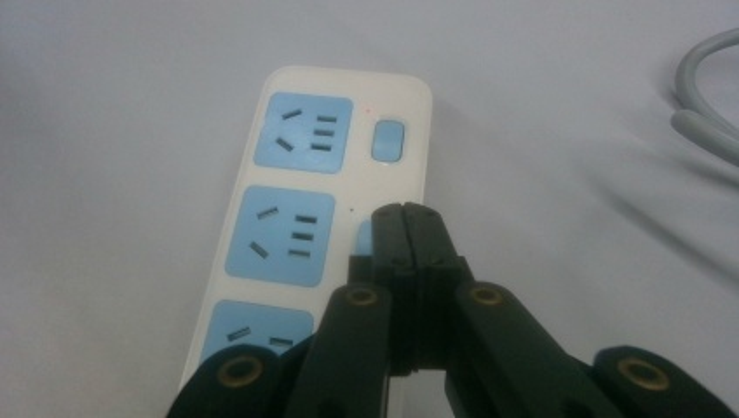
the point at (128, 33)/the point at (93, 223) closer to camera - The point at (93, 223).
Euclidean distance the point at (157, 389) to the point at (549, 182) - 7.3 inches.
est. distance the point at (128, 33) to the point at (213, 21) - 1.9 inches.
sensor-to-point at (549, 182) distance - 6.7 inches.
